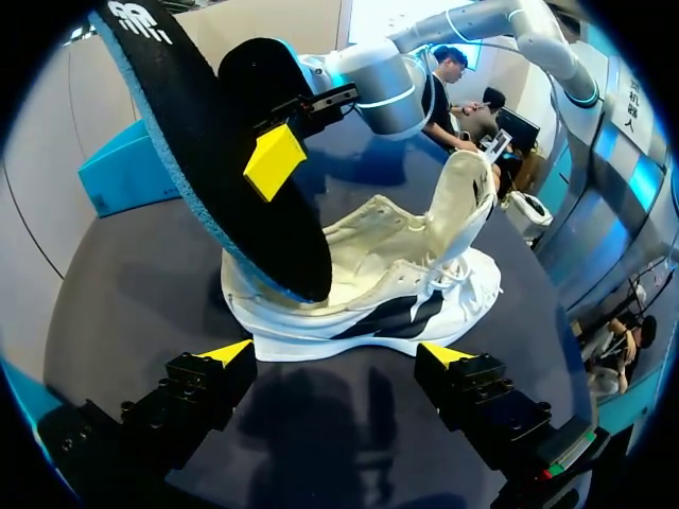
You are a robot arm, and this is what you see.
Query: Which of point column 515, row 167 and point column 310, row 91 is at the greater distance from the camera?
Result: Farther: point column 515, row 167
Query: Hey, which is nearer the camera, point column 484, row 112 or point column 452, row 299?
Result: That would be point column 452, row 299.
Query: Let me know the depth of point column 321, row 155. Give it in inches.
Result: 18.0 inches from the camera.
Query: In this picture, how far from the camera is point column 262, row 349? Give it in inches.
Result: Around 7.1 inches.
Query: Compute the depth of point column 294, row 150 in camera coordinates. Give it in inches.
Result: 4.4 inches or so.
